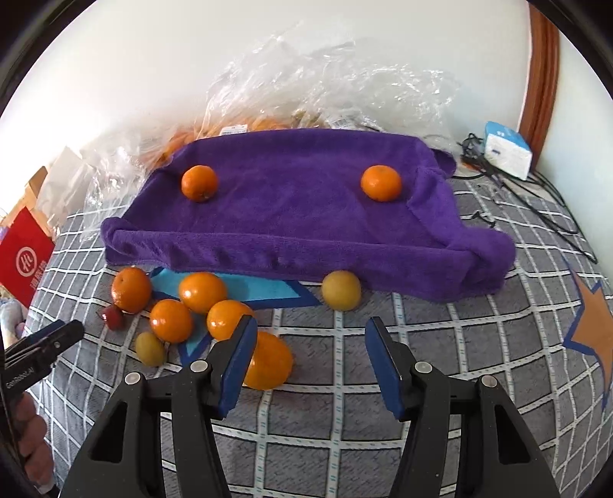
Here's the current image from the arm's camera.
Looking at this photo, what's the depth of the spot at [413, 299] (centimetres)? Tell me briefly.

Looks like 15.9 cm.

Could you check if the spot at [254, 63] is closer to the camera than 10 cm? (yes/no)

no

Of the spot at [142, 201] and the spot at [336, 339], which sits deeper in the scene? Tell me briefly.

My answer is the spot at [142, 201].

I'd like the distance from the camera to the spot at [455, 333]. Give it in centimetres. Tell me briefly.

It's 13.6 cm away.

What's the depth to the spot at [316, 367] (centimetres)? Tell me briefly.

Somewhere near 13.6 cm.

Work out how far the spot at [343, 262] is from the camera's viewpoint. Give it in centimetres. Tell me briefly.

15.4 cm.

